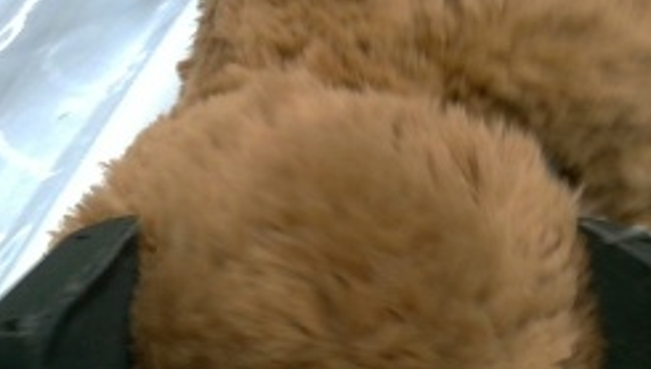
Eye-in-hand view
Input: How far is the brown plush bear seen at x=365, y=293 from where the picture was taken?
(A) 0.3 in (B) 1.5 in (C) 0.7 in (D) 3.2 in
Output: D
Input: Distance between pixel x=128, y=288 and pixel x=522, y=264 please
(A) 1.1 in (B) 9.3 in (C) 2.3 in (D) 4.6 in
Output: C
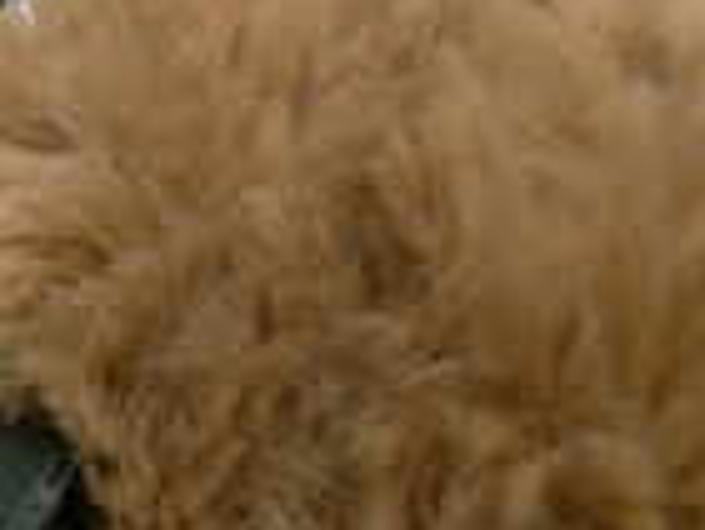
Input: How far is pixel x=427, y=377 from where the picture was taken?
(A) 5.9 in (B) 2.9 in
Output: B
Input: Distance between the brown fur seen at x=417, y=407 and pixel x=192, y=262 please
(A) 0.8 in (B) 1.5 in
Output: A
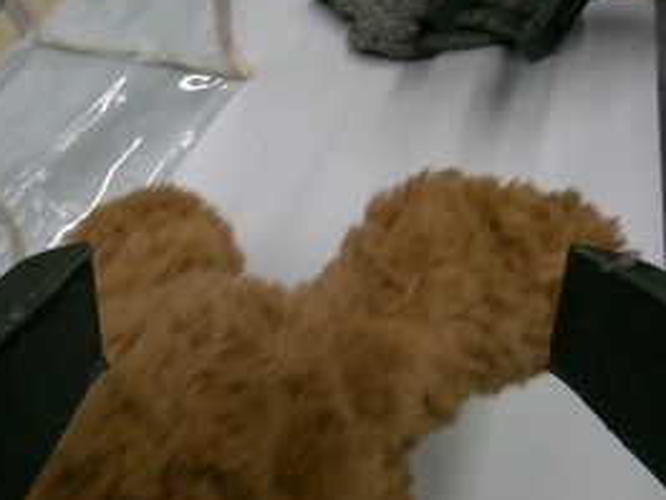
Input: How far is pixel x=425, y=453 from where the picture was taken?
(A) 21.4 in (B) 9.6 in (C) 14.3 in (D) 6.5 in
Output: B
Input: Distance between pixel x=455, y=460 and pixel x=190, y=150 please
(A) 4.6 in (B) 2.2 in (C) 9.7 in
Output: C
